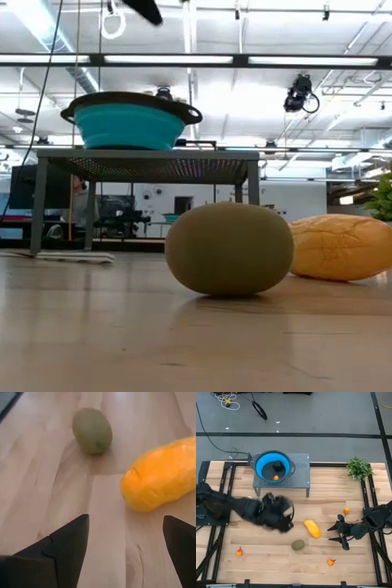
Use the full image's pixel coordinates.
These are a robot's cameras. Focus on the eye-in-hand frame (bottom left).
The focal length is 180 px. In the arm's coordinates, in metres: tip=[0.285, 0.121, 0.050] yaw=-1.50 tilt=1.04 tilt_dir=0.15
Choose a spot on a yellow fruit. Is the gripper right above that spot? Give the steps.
Yellow fruit: at (169, 473)
Spot straight below the gripper: (134, 555)
Gap right in the image: about 0.036 m
Gap up in the image: about 0.054 m
Image right, in the arm's axes = (cos(yaw), sin(yaw)) = (cos(-1.50), sin(-1.50)) = (0.071, -0.997)
Image up, in the arm's axes = (-sin(yaw), cos(yaw)) = (0.997, 0.071)
Move = gap right * image right + gap up * image up = 0.036 * (0.071, -0.997) + 0.054 * (0.997, 0.071) = (0.056, -0.032) m
Goal = tip + move = (0.285, 0.121) + (0.056, -0.032) = (0.341, 0.089) m
Length of the move = sqrt(0.056^2 + (-0.032)^2) = 0.064 m
Lined up (within 0.02 m)? 0.064 >= 0.02, so no
